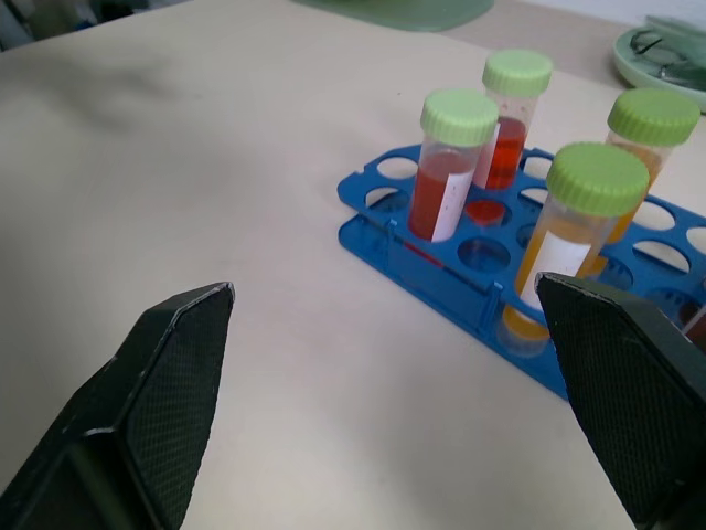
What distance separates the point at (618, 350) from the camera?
Roughly 0.072 m

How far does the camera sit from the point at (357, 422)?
Roughly 0.220 m

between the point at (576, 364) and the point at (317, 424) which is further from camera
The point at (317, 424)

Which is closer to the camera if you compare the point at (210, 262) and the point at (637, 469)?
The point at (637, 469)

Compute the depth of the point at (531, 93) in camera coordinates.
Roughly 0.223 m

